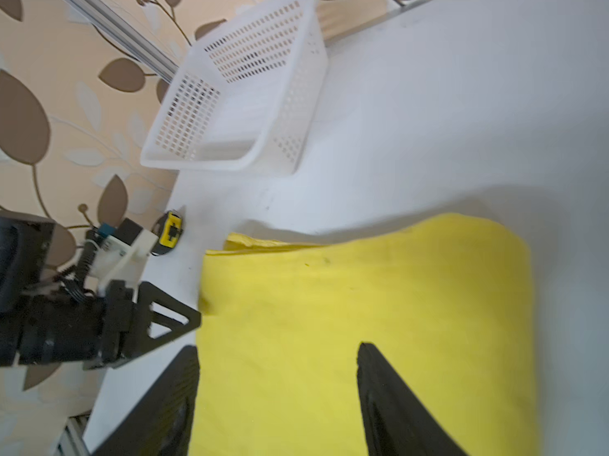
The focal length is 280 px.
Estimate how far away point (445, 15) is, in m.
0.339
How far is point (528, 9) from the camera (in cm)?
27.9
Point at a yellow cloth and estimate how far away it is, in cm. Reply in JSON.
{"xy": [428, 290], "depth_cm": 21.5}
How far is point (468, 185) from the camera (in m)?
0.255
